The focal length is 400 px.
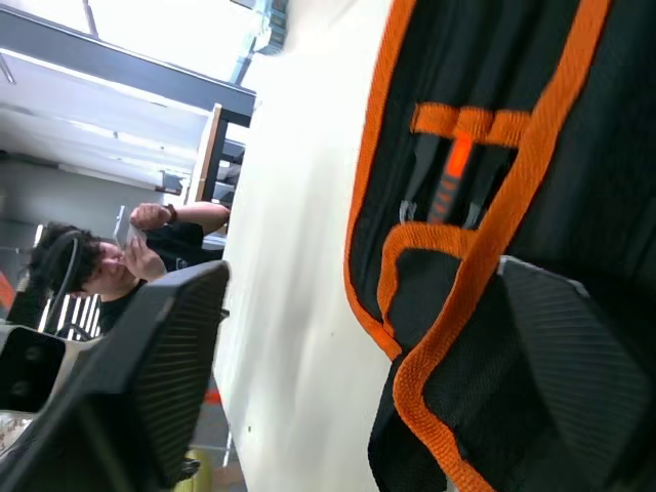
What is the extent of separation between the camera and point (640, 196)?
3.42 inches

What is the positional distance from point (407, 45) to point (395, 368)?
0.129m

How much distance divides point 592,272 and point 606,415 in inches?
1.55

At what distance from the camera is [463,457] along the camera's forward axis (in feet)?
0.360

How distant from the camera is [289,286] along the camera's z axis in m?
0.334

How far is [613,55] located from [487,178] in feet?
0.148

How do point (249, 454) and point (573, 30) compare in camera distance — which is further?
point (249, 454)

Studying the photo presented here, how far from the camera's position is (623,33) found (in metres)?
0.091

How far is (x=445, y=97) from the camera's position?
14.8cm

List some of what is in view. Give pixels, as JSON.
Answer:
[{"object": "person", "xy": [104, 257]}]

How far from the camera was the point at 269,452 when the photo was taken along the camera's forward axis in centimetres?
29.5

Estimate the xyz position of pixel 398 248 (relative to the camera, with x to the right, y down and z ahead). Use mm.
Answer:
(28, 2, 163)

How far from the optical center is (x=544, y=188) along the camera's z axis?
104 millimetres

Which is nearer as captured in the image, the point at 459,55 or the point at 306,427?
the point at 459,55

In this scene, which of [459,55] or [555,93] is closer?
[555,93]

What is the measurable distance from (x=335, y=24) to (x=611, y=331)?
1.198 ft

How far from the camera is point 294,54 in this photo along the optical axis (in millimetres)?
495

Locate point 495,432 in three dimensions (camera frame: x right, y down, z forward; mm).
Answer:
(44, 50, 104)
